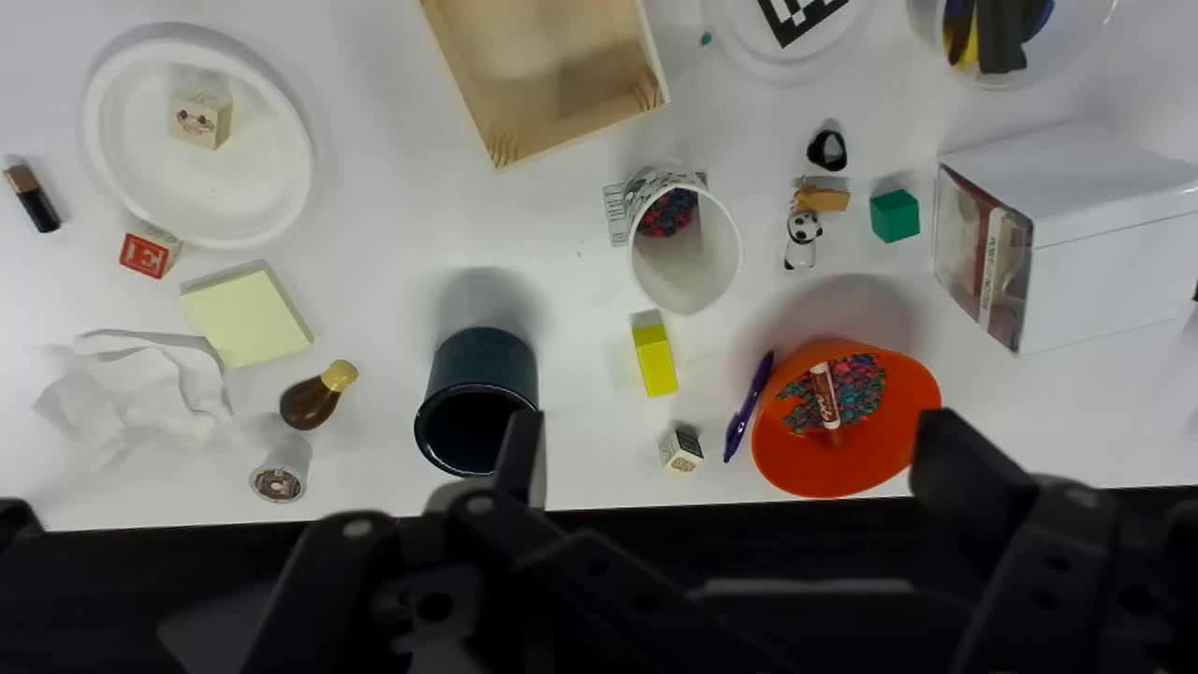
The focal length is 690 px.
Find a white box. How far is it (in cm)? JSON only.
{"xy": [1067, 268], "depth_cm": 46.4}
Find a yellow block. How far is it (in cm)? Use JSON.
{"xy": [650, 340], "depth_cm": 60.1}
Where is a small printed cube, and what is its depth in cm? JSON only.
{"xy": [679, 450], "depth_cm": 67.0}
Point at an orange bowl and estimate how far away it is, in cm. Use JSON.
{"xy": [812, 469], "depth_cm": 68.3}
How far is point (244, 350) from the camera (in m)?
0.584
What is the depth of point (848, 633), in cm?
8.3
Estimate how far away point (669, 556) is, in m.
1.868
